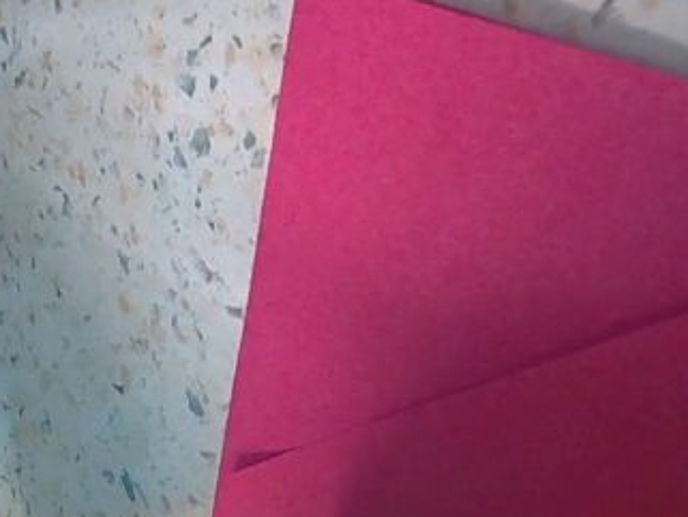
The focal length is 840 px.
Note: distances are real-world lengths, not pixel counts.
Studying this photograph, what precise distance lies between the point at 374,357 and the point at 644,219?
32 millimetres

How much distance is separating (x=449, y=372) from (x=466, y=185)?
18 millimetres

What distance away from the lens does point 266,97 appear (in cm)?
9.4

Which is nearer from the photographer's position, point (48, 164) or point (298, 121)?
point (298, 121)

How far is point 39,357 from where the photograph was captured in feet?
0.477

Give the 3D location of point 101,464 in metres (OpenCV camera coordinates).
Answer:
(-0.040, 0.034, 0.134)

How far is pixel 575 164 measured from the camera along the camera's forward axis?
0.067m

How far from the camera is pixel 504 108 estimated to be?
71mm

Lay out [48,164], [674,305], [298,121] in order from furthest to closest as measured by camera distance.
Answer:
[48,164], [298,121], [674,305]

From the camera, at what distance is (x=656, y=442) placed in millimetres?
65

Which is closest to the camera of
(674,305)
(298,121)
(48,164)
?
(674,305)

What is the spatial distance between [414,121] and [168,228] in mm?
46

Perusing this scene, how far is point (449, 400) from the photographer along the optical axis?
0.079 meters

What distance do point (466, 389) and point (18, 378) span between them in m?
0.104

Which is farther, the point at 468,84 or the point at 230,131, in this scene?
the point at 230,131

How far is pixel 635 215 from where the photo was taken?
0.064 metres

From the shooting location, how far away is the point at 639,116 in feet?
0.207

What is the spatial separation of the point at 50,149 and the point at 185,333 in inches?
1.61

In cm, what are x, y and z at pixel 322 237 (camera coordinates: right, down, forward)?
(-0.2, -0.2, 8.8)

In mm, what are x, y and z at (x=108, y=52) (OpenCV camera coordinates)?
(-32, -28, 116)

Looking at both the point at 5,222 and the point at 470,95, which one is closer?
the point at 470,95

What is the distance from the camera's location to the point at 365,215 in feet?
0.273
